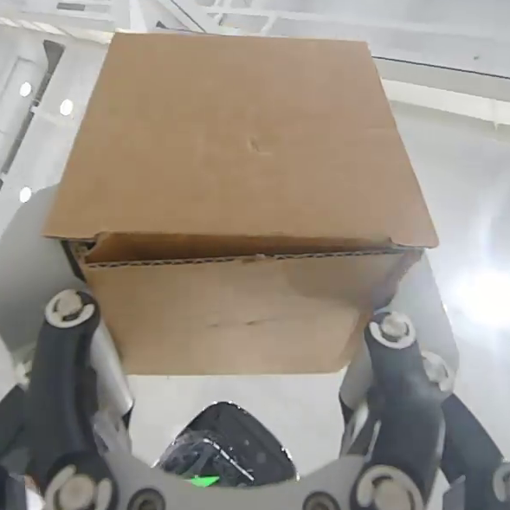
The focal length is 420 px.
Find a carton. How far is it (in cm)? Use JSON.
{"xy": [235, 209], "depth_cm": 9.1}
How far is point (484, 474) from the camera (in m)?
0.076
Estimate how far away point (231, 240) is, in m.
0.089
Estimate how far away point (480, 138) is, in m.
4.763
